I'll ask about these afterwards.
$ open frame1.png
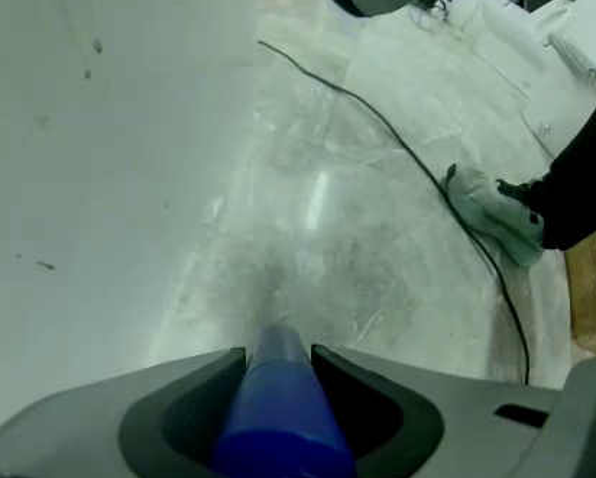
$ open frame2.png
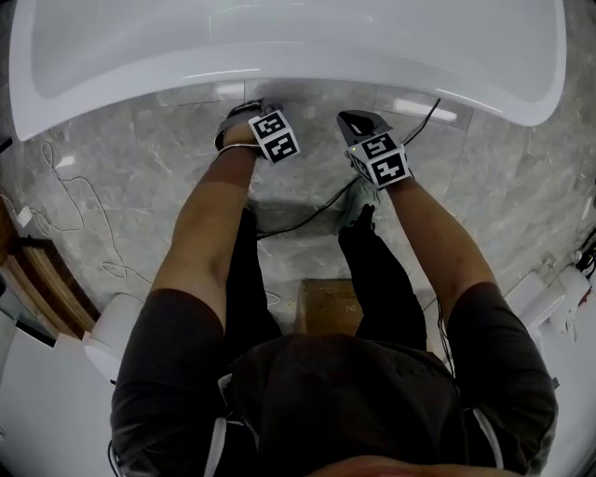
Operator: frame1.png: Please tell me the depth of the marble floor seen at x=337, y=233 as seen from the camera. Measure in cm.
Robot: Looks like 31.5 cm.
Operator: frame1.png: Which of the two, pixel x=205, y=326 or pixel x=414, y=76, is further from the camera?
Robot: The farther one is pixel x=414, y=76.
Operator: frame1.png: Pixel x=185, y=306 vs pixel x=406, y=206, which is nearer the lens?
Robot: I'd say pixel x=185, y=306.
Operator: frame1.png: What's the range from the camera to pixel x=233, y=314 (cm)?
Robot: It's about 24.9 cm away.
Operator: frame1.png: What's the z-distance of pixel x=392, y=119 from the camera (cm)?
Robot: I'd say 45.0 cm.
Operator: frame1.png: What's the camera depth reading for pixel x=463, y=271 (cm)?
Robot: It's 34.1 cm away.
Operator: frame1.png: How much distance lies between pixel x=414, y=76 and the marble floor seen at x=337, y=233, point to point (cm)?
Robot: Straight line: 67.4 cm.
